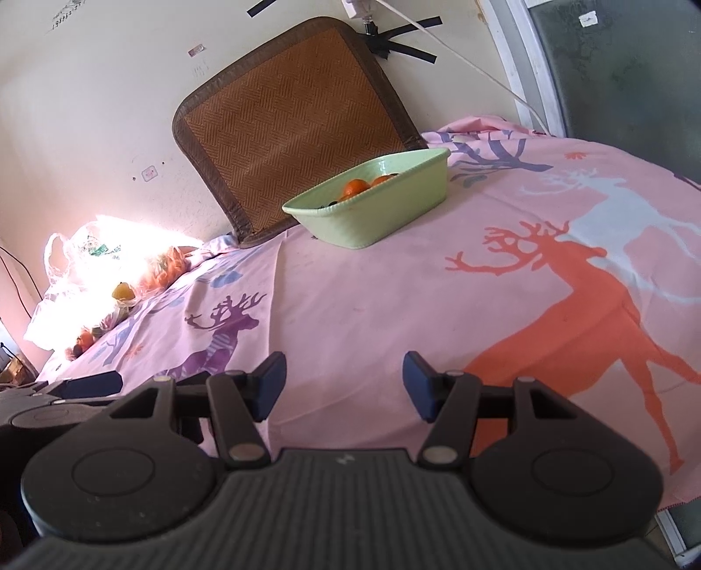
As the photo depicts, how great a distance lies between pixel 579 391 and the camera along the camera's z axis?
4.51 inches

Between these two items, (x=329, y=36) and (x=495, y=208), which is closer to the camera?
(x=495, y=208)

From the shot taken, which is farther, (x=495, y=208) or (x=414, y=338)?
(x=495, y=208)

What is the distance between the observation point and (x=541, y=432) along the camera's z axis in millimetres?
56

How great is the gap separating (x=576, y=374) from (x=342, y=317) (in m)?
0.161

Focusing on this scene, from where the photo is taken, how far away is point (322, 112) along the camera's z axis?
1.701 feet

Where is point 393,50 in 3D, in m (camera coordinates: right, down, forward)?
(0.092, -0.426, 0.487)

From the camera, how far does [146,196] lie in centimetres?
56.7

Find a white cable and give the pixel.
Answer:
[482,74]

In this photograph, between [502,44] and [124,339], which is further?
[502,44]

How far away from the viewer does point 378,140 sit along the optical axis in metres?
0.547

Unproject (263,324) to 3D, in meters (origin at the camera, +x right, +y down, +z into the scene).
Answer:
(-0.069, 0.036, 0.273)

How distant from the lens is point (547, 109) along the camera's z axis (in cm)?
47.0

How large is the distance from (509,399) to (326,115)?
0.553 metres

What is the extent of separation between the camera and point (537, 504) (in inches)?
1.50

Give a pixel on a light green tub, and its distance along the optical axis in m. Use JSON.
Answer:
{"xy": [377, 215], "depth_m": 0.302}

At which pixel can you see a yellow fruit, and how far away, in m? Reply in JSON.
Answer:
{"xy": [122, 290], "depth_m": 0.538}

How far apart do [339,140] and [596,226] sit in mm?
454

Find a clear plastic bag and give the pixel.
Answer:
[94, 254]

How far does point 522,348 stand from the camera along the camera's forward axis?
150mm

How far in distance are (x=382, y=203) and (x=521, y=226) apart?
0.128m
